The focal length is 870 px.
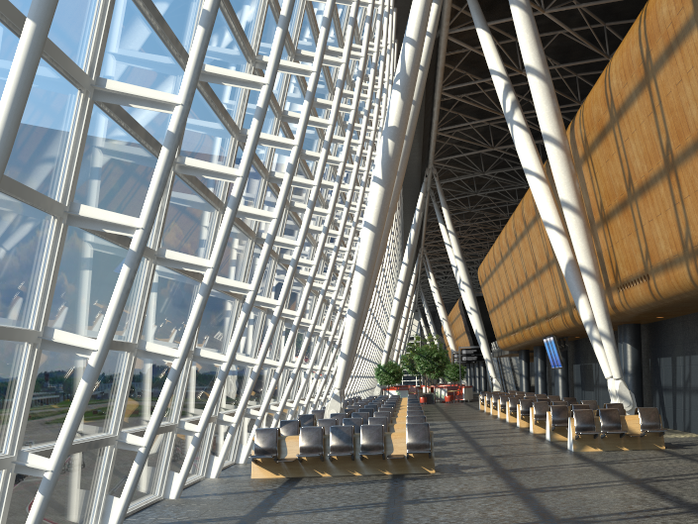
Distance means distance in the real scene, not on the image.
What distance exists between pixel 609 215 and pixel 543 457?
6634 mm

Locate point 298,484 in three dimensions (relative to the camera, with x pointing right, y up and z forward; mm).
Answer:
(-828, -3618, 13911)

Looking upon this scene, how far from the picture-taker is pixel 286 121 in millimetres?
16194

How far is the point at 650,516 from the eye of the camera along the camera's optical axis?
961cm

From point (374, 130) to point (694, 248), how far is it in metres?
10.6

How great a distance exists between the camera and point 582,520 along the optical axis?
952cm

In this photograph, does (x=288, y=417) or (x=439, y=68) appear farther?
(x=439, y=68)

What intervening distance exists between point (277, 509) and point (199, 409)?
143 inches

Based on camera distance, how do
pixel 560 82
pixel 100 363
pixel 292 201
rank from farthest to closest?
pixel 560 82 > pixel 292 201 > pixel 100 363

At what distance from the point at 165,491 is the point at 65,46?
7439 mm

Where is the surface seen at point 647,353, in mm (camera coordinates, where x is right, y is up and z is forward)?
(8953, -2724, 26009)

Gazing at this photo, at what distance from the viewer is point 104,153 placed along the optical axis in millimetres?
8613

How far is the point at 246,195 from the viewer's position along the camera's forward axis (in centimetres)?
1490

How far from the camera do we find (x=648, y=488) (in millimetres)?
11899

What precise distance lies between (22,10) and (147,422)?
6294 millimetres

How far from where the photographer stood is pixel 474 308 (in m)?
54.7

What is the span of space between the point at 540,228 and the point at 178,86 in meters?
20.8

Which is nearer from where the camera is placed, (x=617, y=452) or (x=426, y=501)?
(x=426, y=501)

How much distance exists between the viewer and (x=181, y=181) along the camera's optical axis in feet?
36.8

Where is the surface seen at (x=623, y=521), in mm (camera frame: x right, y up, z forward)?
(3045, -2859, 9360)

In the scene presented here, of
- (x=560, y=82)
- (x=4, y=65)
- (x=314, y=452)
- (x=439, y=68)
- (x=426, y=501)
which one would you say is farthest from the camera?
(x=560, y=82)

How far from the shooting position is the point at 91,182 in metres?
8.43

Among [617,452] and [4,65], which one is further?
[617,452]
